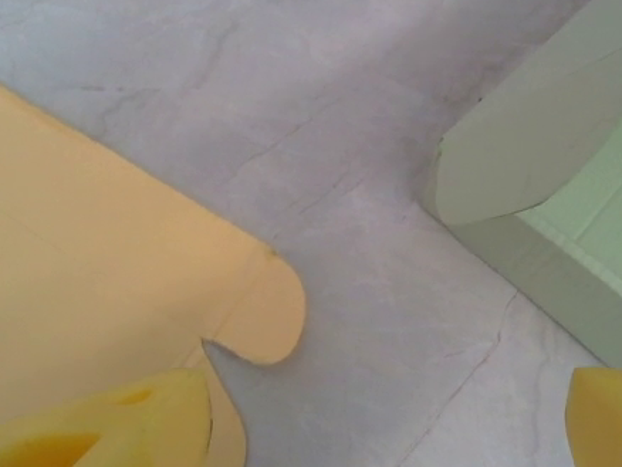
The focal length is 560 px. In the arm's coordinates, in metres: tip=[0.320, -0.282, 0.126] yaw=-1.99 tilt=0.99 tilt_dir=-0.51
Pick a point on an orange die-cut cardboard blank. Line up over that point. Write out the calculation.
Orange die-cut cardboard blank: pixel (87, 278)
Where the gripper would land: (345, 454)
Error right in the picture: about -0.094 m
Error up in the picture: about 0.057 m
Picture right, in the arm's axes = (cos(yaw), sin(yaw)) = (cos(-1.99), sin(-1.99)) = (-0.407, -0.913)
Picture up, in the arm's axes = (-sin(yaw), cos(yaw)) = (0.913, -0.407)
Move = error right * picture right + error up * picture up = -0.094 * (-0.407, -0.913) + 0.057 * (0.913, -0.407) = (0.090, 0.063) m
Target = tip + move = (0.320, -0.282) + (0.090, 0.063) = (0.410, -0.219) m
Distance to move = sqrt(0.090^2 + 0.063^2) = 0.110 m
Lined up before moving (within 0.02 m)? 0.110 >= 0.02, so no
